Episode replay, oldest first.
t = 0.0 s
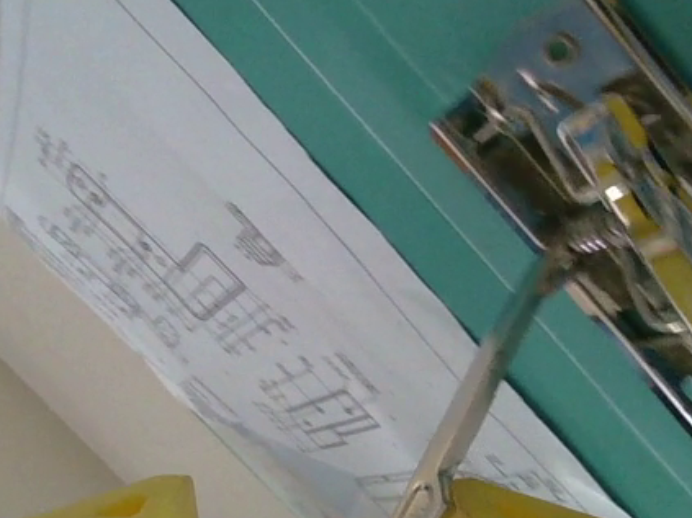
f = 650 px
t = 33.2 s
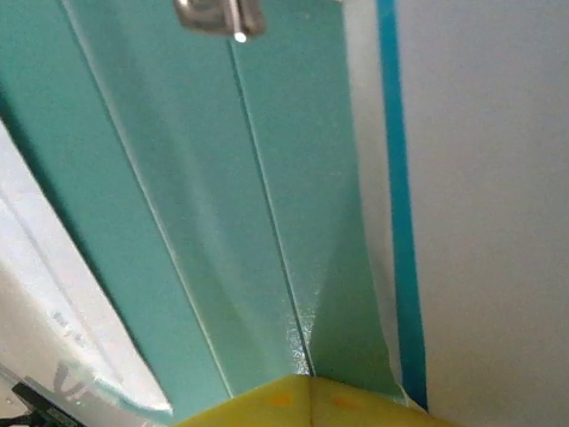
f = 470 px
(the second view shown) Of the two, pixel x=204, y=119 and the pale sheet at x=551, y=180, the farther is pixel x=204, y=119.
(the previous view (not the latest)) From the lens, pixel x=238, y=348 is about 10 inches away.
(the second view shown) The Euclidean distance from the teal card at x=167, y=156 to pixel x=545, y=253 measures 2 inches.
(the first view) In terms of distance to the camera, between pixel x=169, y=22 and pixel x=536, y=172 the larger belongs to pixel x=169, y=22.
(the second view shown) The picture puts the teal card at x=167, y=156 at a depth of 3 inches.
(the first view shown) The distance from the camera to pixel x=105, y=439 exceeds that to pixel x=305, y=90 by 15 inches.
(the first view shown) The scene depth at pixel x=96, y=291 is 12 inches.
